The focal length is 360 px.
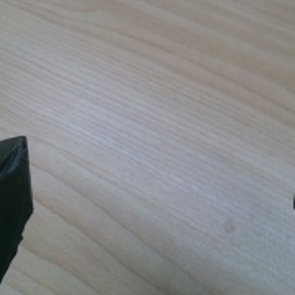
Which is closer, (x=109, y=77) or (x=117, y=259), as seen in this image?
(x=117, y=259)

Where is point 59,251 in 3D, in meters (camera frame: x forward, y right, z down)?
(0.150, -0.037, 0.044)

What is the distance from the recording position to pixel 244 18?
222mm

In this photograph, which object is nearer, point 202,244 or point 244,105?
point 202,244

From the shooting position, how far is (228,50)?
0.208m

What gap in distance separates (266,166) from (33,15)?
0.553 feet

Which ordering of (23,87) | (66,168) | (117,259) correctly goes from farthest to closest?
1. (23,87)
2. (66,168)
3. (117,259)

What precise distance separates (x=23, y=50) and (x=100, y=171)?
0.095m

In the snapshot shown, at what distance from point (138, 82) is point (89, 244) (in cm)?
9.1

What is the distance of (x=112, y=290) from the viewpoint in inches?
5.62

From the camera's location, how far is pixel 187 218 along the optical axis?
0.158 metres

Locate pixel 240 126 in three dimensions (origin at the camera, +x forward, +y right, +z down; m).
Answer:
(0.182, 0.046, -0.011)

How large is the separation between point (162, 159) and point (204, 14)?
108mm

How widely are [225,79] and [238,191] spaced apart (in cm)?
6.6

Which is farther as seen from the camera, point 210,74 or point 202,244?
point 210,74

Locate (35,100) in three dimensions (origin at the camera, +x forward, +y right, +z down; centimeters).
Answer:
(18.9, -6.1, -2.5)

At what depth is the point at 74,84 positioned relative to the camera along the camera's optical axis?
19.5cm

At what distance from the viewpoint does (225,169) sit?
170 millimetres

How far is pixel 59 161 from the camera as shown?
0.171 m

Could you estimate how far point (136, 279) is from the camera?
0.477 feet

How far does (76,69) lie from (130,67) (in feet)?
0.101

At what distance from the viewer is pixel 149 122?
18.3 centimetres

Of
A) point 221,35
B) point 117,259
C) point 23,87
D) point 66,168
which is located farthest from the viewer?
point 221,35
